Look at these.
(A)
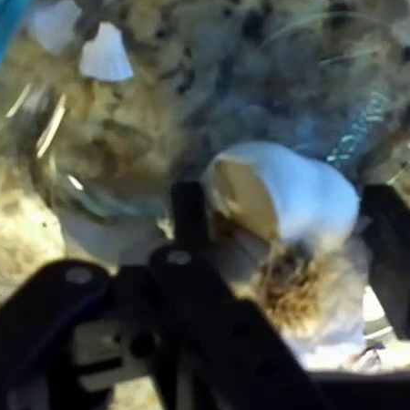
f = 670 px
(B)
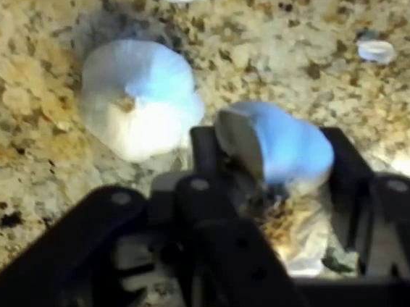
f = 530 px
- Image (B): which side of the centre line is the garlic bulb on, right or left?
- Left
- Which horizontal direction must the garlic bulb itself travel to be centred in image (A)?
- Left
